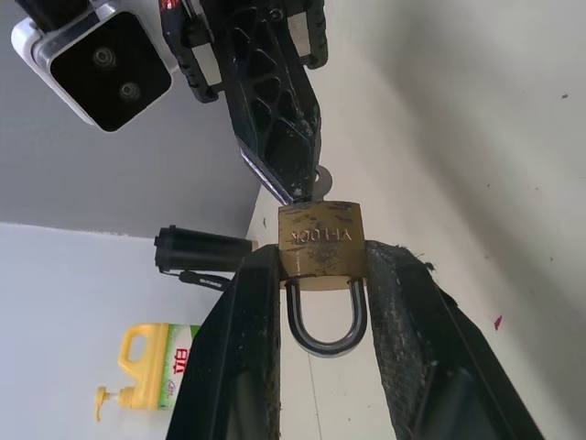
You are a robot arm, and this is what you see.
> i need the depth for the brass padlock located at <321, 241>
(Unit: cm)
It's 9.6 centimeters away.
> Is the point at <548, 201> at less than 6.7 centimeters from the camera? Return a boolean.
false
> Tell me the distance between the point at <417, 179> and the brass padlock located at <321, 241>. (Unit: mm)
Roughly 146 millimeters in a straight line.
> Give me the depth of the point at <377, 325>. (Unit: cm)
The camera is 8.7 centimeters from the point at <377, 325>.
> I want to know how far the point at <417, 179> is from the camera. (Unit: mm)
Close to 221 millimeters.
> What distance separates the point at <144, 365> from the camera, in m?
That's 0.622 meters.
